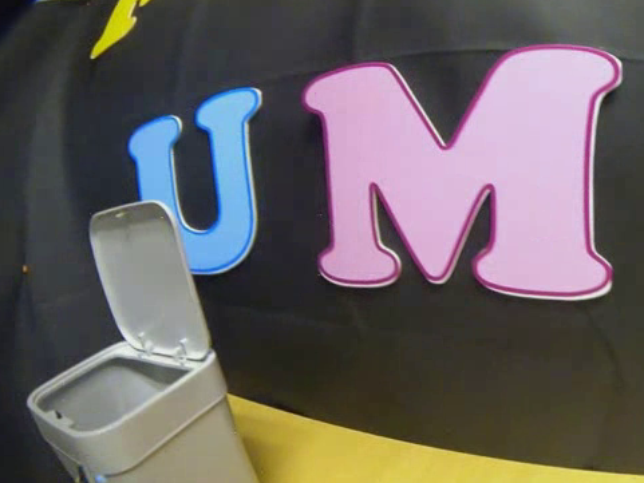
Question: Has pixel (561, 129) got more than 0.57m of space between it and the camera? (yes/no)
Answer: no

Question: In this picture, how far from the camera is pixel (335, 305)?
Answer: around 0.596m

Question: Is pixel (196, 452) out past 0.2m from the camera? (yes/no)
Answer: yes

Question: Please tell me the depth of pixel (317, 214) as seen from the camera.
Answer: around 0.568m

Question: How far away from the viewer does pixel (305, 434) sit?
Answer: around 0.724m

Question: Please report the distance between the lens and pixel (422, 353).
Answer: around 0.540m

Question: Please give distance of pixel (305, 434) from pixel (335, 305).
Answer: around 0.323m

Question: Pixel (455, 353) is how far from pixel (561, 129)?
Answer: around 0.338m

